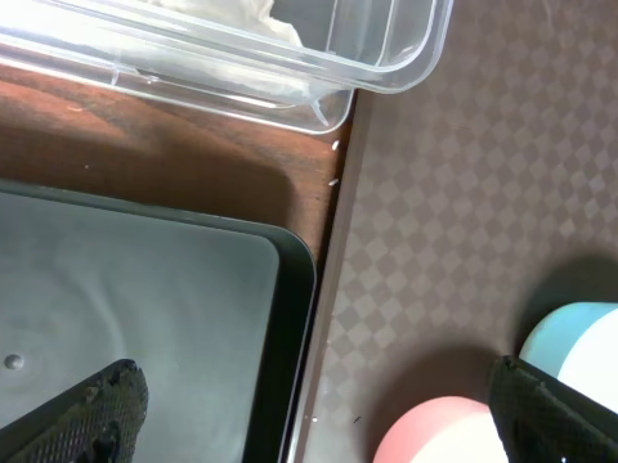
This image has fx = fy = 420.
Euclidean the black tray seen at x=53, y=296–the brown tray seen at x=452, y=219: 230 mm
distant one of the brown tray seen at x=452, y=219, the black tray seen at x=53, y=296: The brown tray
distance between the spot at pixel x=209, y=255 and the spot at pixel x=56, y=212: 77 mm
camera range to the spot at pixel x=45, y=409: 71 mm
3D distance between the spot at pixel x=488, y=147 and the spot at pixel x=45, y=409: 267 mm
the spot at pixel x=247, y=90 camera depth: 222 mm
